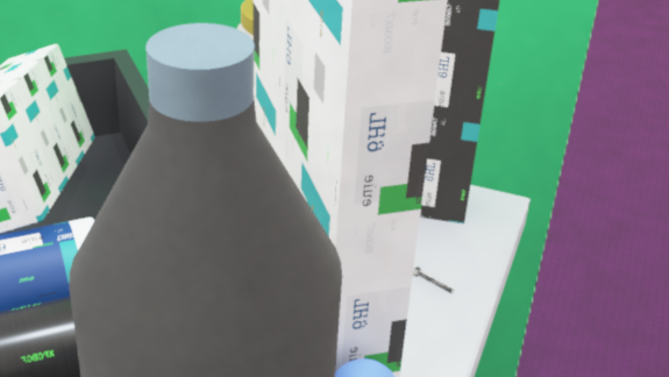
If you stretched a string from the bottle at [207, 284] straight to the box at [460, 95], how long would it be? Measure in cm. 44.0 centimetres
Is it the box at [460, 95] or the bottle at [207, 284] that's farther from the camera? The box
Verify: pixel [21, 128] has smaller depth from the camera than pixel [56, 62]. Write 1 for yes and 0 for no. 1
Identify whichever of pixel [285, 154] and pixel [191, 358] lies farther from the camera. Pixel [285, 154]
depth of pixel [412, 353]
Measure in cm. 61.2 centimetres
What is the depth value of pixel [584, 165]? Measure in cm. 220.2 centimetres
